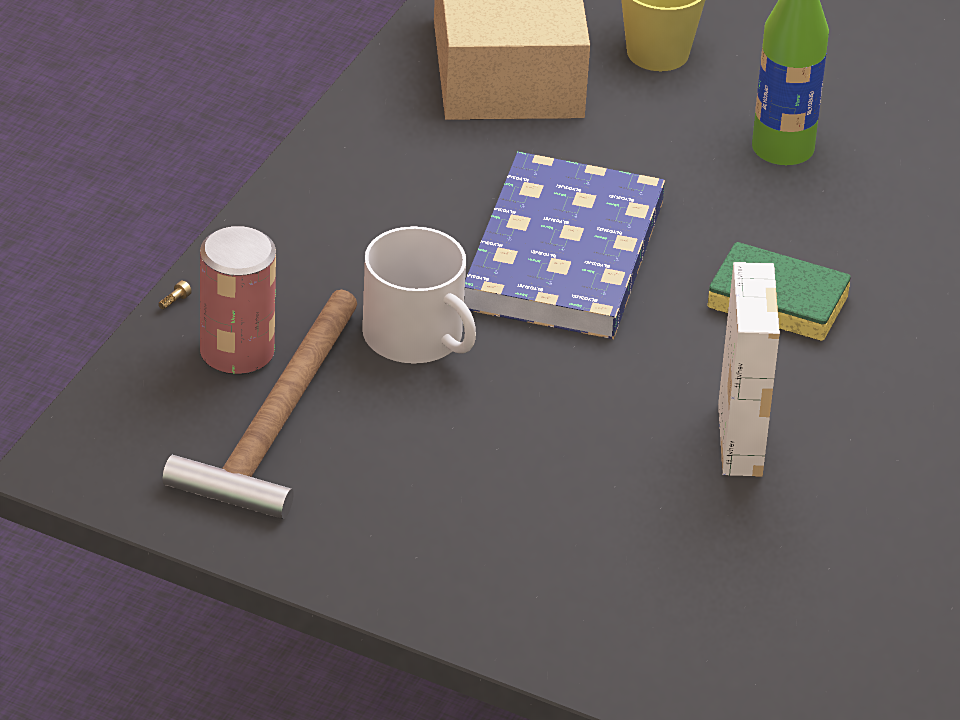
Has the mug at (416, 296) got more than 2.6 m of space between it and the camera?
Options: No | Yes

Yes

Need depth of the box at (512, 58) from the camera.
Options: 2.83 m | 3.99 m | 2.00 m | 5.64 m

3.99 m

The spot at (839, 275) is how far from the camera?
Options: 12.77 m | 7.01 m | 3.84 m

3.84 m

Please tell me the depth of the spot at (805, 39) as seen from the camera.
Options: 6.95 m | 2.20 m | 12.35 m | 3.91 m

3.91 m

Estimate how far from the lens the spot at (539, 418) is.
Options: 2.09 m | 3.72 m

3.72 m

